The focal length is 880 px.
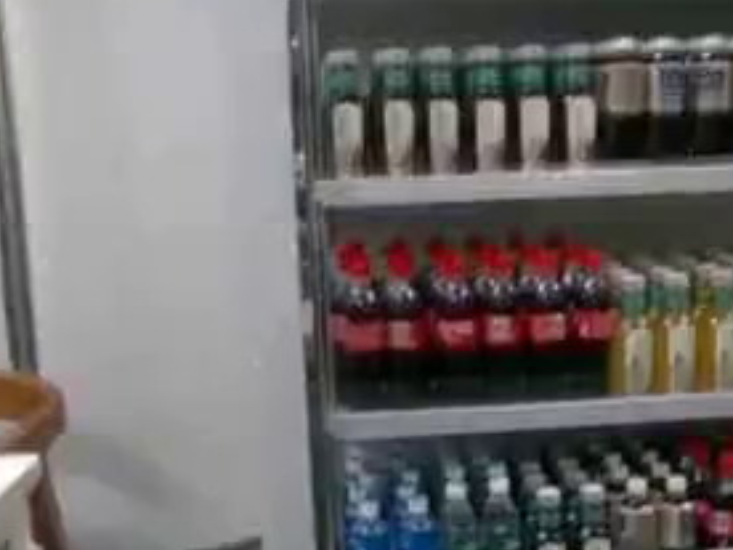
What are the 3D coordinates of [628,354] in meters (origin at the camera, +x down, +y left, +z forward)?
(0.128, -0.417, 1.379)

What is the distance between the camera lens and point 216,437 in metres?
1.925

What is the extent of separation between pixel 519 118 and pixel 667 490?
0.643 meters

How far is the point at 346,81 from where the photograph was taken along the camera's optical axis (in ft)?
4.447

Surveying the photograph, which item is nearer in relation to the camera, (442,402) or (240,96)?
(442,402)

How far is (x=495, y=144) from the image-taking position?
4.491 ft

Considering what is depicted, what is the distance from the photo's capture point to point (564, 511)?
1426mm

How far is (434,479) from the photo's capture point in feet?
4.873

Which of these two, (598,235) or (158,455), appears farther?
(158,455)

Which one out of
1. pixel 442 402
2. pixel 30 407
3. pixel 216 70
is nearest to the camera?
pixel 442 402

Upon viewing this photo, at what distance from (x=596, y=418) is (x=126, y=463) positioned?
42.63 inches

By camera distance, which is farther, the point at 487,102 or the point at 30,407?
the point at 30,407

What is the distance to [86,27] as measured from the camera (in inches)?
73.23

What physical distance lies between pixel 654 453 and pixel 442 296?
50.8cm

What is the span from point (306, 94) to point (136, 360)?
923 mm

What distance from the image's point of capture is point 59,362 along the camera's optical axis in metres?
1.911

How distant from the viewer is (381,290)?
1.370m

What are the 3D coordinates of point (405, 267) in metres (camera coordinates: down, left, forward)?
(-0.011, -0.062, 1.401)

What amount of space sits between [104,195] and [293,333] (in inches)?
19.39

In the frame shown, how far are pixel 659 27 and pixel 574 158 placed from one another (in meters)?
0.445

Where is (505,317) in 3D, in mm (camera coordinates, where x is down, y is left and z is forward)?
(68, -219, 1365)

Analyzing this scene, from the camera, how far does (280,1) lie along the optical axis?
6.080 ft

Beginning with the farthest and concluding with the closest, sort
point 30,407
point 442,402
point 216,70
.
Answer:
point 216,70
point 30,407
point 442,402
